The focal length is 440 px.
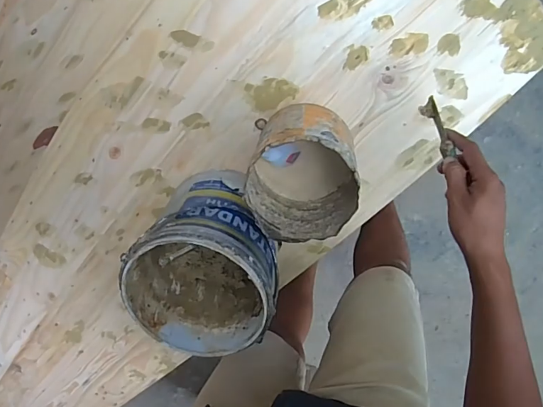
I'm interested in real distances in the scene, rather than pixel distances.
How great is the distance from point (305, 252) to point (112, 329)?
410 millimetres

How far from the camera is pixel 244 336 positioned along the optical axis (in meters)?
0.52

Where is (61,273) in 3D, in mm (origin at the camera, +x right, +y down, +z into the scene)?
(-381, 123, 734)

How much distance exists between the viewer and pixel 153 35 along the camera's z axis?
532mm

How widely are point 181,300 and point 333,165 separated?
0.904ft

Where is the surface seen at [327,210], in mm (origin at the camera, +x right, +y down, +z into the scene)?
(69, 9, 545)

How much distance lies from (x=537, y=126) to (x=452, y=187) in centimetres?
78.1

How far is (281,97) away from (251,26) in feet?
0.32

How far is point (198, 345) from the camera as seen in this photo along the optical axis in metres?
0.53

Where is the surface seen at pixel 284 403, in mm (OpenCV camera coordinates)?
(19, 222, 459)

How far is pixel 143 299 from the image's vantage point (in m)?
0.54

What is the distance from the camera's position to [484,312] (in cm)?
38.7

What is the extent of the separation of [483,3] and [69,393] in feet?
3.72

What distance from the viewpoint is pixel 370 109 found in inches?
21.74

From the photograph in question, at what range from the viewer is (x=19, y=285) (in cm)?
76.5

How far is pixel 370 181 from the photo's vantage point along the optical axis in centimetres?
60.4

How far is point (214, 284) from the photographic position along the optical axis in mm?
643

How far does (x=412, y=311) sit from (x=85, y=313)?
0.59 meters
